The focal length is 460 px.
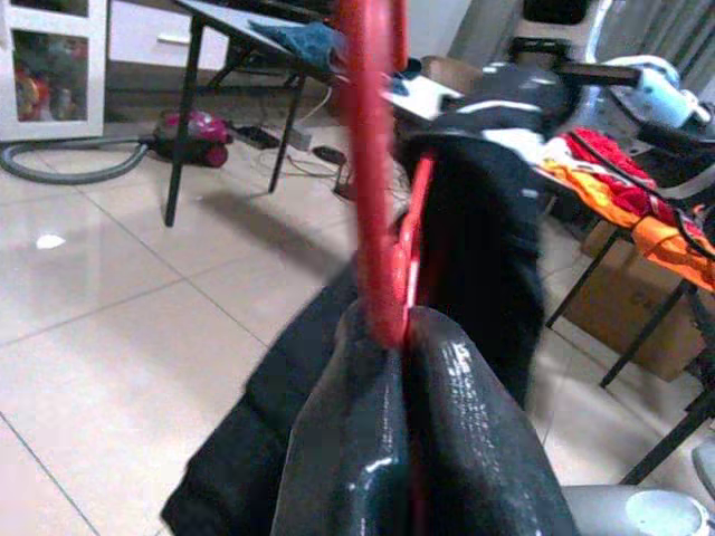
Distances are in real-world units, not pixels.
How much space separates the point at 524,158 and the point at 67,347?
3.579 ft

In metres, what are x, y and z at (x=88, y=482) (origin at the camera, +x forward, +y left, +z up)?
(0.808, 0.495, -0.390)

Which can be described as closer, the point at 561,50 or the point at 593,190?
the point at 561,50

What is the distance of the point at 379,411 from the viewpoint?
0.200 feet

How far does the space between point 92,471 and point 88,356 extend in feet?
0.87

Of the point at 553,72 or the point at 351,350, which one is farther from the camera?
the point at 553,72

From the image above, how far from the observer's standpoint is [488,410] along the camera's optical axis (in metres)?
0.06

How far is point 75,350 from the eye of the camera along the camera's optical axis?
99.0 cm

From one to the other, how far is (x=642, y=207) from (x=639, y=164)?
71.8 cm

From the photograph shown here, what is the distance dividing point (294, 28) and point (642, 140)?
99.3cm

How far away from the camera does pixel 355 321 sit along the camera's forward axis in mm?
78

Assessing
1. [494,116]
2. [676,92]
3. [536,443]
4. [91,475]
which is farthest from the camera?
[91,475]

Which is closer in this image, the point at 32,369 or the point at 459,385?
the point at 459,385

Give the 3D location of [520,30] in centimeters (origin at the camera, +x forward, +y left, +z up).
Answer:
(25.8, -9.1, 13.7)

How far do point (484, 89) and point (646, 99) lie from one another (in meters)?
0.17

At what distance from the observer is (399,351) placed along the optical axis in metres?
0.07

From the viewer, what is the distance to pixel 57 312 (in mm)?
1047

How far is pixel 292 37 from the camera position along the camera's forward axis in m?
1.08

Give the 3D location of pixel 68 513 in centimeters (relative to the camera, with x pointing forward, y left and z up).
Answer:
(76.3, 50.1, -41.9)

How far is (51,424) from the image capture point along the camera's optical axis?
85.9cm

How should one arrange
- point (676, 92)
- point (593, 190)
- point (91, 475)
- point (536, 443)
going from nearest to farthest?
point (536, 443) → point (676, 92) → point (91, 475) → point (593, 190)

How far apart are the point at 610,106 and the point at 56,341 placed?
1.12 metres

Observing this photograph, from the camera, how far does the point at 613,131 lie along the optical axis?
34.5 centimetres
